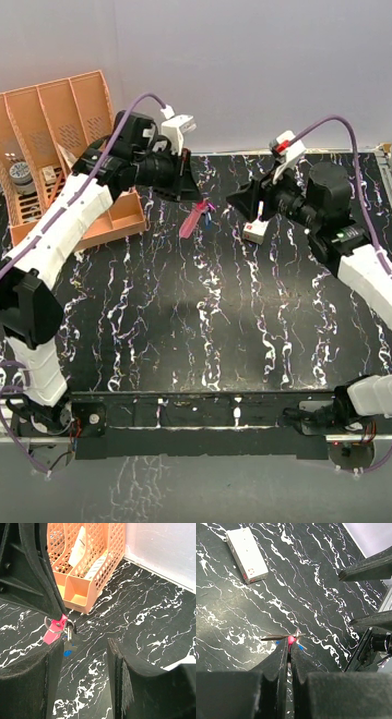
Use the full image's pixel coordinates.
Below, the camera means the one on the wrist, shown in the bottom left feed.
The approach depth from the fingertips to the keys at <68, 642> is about 25 mm.
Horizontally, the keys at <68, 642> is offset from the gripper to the left.
